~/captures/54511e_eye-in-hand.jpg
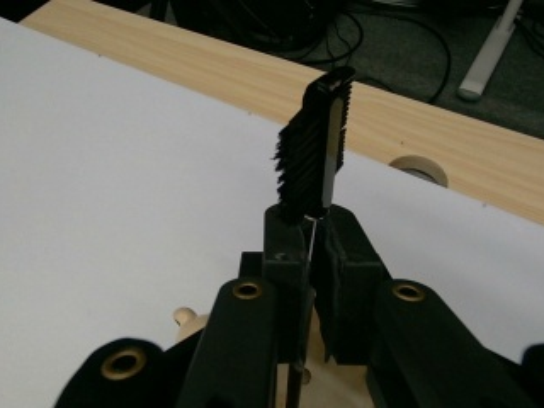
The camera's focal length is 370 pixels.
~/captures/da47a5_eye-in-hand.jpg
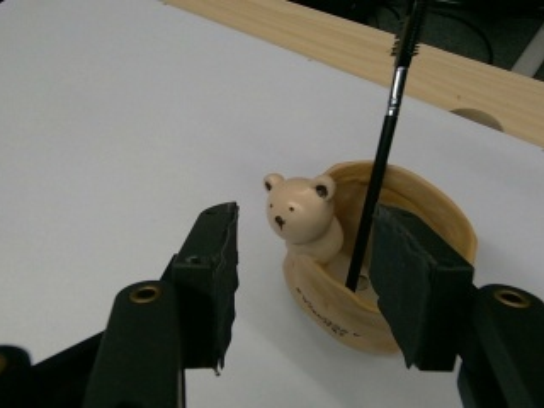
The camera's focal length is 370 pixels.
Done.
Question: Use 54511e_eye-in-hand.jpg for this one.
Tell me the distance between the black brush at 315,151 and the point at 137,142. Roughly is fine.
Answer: around 271 millimeters

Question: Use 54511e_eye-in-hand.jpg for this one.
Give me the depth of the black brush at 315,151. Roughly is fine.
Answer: around 83 millimeters

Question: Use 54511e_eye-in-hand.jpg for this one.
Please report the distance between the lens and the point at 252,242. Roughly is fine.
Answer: around 256 millimeters

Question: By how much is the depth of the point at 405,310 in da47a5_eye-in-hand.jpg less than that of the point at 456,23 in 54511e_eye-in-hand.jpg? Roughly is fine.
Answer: 1301 millimeters

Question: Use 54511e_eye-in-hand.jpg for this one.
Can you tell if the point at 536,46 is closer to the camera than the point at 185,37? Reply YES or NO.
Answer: NO

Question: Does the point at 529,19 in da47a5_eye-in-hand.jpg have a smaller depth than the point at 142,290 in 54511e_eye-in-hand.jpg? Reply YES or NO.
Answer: NO

